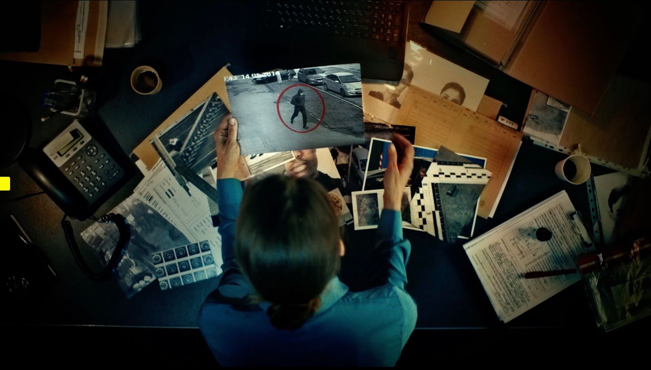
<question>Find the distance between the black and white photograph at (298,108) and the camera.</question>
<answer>37.6 inches</answer>
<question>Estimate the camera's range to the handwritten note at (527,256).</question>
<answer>38.2 inches</answer>
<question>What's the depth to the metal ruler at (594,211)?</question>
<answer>38.7 inches</answer>
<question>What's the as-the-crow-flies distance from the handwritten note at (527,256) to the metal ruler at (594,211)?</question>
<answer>7.8 inches</answer>
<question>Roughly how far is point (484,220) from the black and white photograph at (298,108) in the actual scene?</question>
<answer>20.5 inches</answer>
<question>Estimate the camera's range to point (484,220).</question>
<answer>38.5 inches</answer>
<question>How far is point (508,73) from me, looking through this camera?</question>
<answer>37.4 inches</answer>
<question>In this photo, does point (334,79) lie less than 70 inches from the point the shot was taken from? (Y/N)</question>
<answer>Y</answer>
